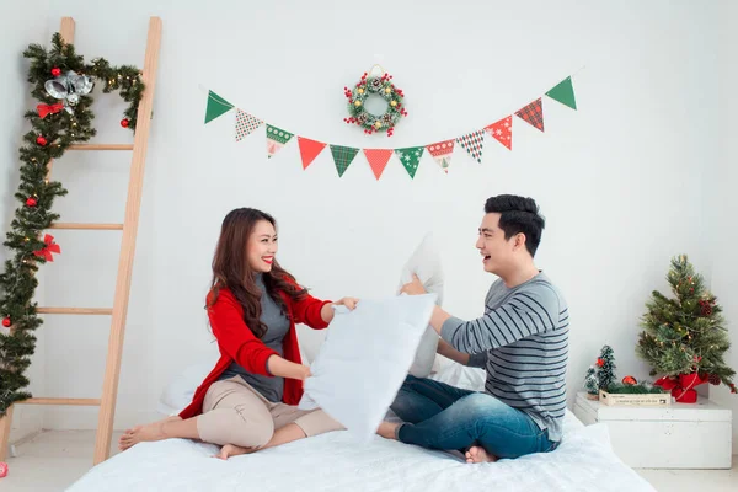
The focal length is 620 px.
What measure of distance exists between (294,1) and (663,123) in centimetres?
198

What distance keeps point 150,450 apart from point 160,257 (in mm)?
1564

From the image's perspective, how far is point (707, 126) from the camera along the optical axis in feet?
10.3

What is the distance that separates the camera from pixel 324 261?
10.4 feet

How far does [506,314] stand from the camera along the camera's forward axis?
1826mm

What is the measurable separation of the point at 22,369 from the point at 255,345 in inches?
55.8

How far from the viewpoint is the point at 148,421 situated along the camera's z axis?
3.13 metres

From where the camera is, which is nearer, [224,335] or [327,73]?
[224,335]

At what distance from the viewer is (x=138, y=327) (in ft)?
10.3

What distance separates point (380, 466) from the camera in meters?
1.67

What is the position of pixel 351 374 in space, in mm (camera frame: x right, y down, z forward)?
(-48, 349, 1683)

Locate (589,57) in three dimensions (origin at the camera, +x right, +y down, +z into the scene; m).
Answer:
(1.12, -0.96, 3.14)

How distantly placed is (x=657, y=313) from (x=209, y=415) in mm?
2151

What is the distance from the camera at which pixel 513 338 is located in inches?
71.1

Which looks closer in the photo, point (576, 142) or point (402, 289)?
point (402, 289)

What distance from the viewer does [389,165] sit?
314cm

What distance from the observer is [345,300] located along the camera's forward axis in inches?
81.0

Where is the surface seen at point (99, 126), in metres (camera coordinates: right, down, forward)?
(-1.38, -0.61, 3.16)

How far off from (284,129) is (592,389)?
1963mm

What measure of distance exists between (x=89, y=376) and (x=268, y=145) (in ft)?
4.87

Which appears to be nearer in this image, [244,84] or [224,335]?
[224,335]
